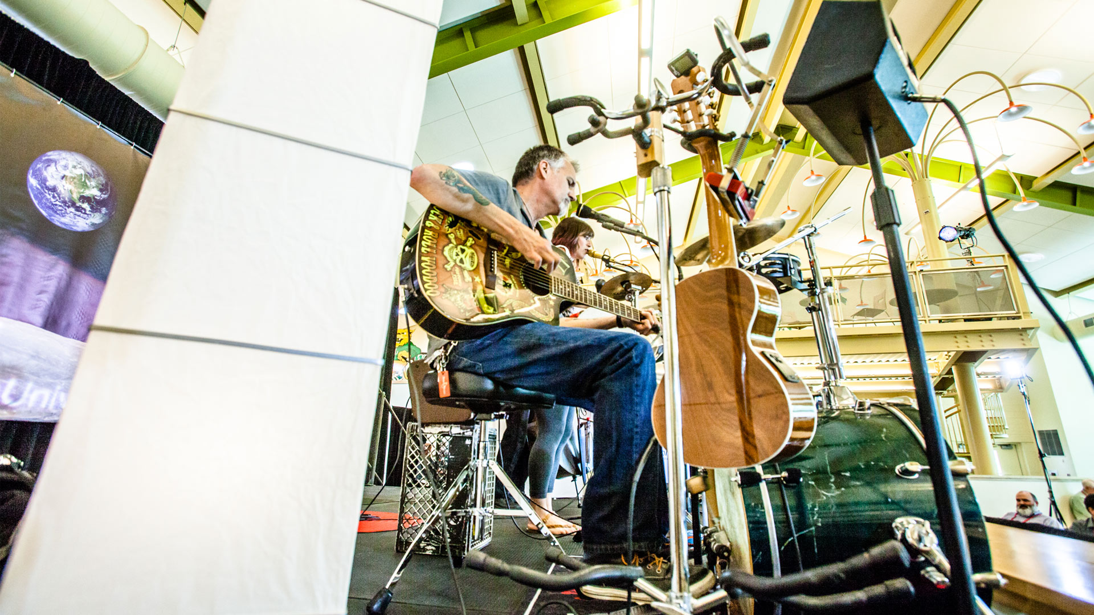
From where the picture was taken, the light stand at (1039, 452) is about 4.00 meters away.
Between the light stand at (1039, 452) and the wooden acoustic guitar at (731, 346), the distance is 4.17 meters.
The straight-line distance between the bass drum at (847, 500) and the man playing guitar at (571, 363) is 0.71 meters.
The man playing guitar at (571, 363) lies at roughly 1.49 meters from the camera.
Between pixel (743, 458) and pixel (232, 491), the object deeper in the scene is pixel (743, 458).
